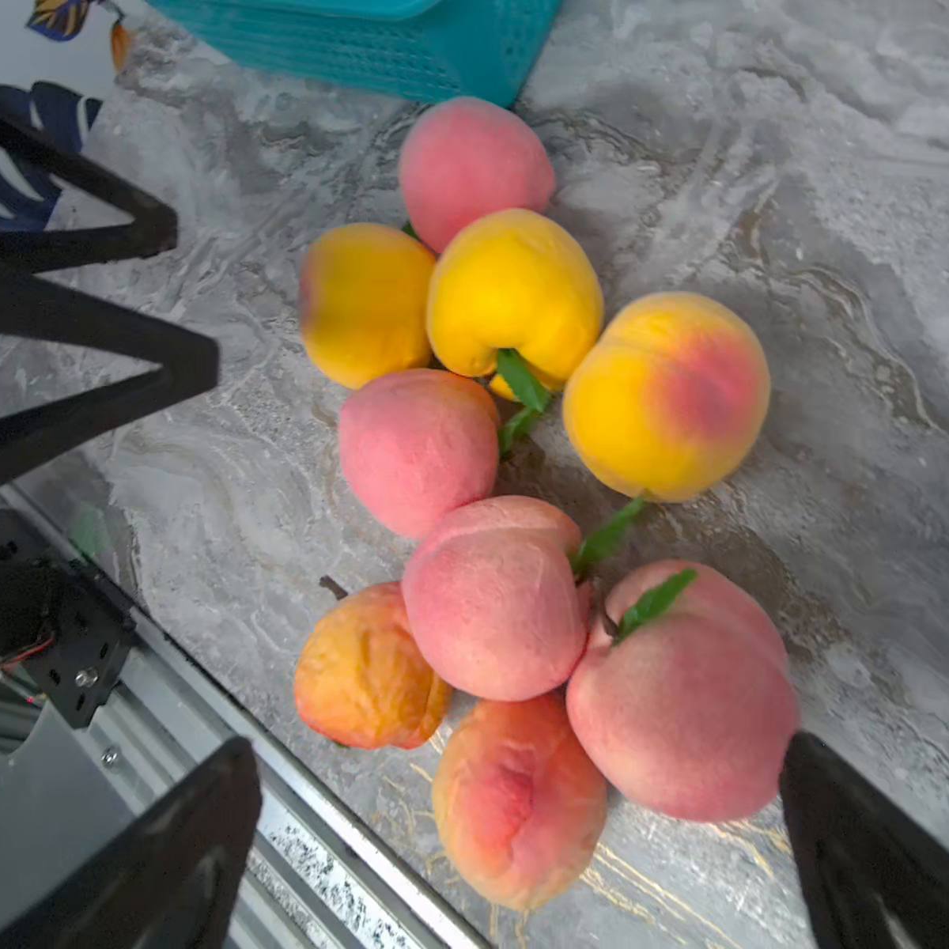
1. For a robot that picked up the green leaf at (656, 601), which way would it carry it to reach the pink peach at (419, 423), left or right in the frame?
left
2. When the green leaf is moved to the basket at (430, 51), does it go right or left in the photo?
left
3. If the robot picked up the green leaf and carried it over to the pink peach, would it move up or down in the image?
up
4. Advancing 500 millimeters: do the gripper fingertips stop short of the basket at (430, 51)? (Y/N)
N.
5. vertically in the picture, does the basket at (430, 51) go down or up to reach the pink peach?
down
